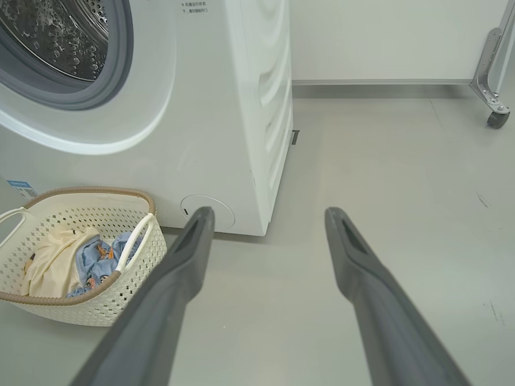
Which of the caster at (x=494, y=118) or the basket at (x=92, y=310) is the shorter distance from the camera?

The basket

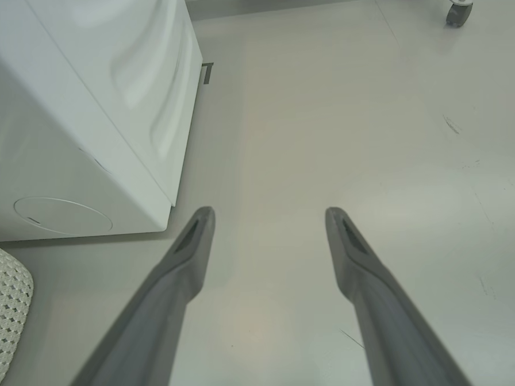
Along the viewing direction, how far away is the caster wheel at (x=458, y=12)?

About 60.6 centimetres

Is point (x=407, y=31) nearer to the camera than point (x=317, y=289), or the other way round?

Point (x=317, y=289)

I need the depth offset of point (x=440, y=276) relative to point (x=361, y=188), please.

About -8.8 centimetres

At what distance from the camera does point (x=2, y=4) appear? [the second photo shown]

About 17.6 centimetres

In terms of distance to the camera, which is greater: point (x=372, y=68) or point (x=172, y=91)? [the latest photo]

Point (x=372, y=68)

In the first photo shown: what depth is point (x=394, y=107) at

About 94.0 centimetres

